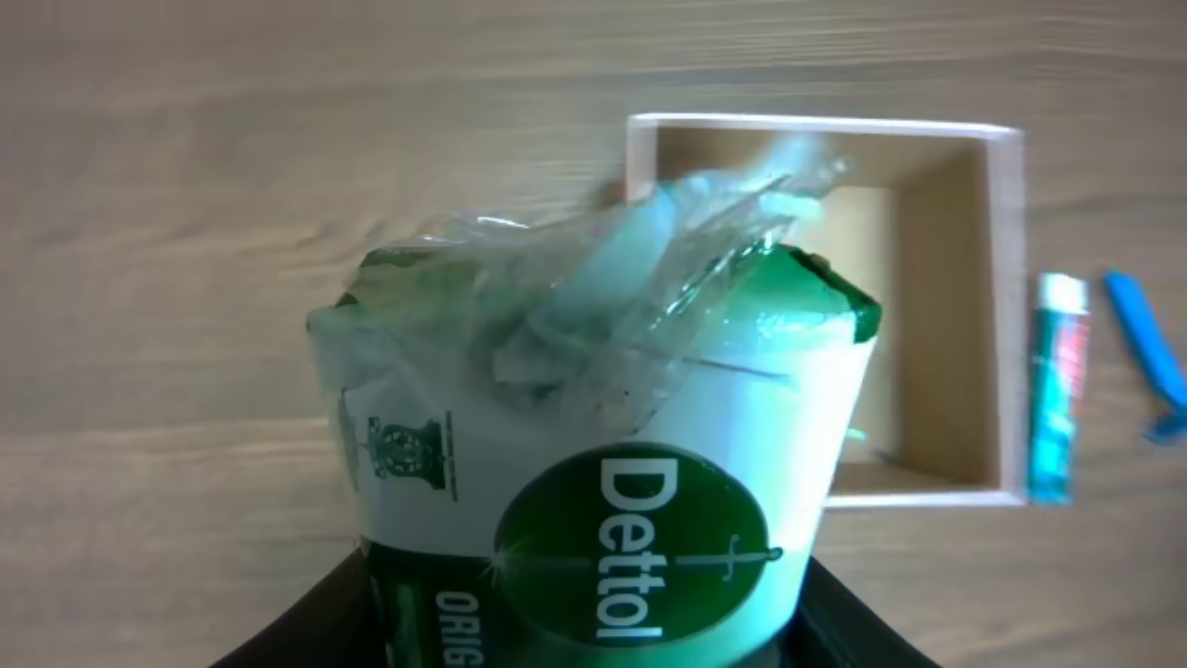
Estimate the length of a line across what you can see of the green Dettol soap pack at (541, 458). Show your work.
Physical span ≈ 5.4 cm
Opposite edges: (357, 501), (860, 385)
Span in pixels = √((860 − 357)² + (501 − 385)²) = 516 px
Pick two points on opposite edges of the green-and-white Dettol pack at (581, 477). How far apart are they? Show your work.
Physical span ≈ 5.1 cm
Opposite edges: (357, 505), (838, 447)
Span in pixels = √((838 − 357)² + (505 − 447)²) = 484 px
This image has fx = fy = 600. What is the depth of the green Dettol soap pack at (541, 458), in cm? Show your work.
Distance from the camera = focal length × physical span ÷ span in pixels = 600 × 5.4 ÷ 516 = 6.3 cm
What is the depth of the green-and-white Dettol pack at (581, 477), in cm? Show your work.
Distance from the camera = focal length × physical span ÷ span in pixels = 600 × 5.1 ÷ 484 = 6.3 cm
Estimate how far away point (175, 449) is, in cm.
36.5
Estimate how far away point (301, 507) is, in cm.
36.8
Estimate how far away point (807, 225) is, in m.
0.377
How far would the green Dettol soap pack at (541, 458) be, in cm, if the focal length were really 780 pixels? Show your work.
Distance from the camera = focal length × physical span ÷ span in pixels = 780 × 5.4 ÷ 516 = 8.2 cm
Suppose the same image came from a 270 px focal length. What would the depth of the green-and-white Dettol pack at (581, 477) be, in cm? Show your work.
Distance from the camera = focal length × physical span ÷ span in pixels = 270 × 5.1 ÷ 484 = 2.8 cm
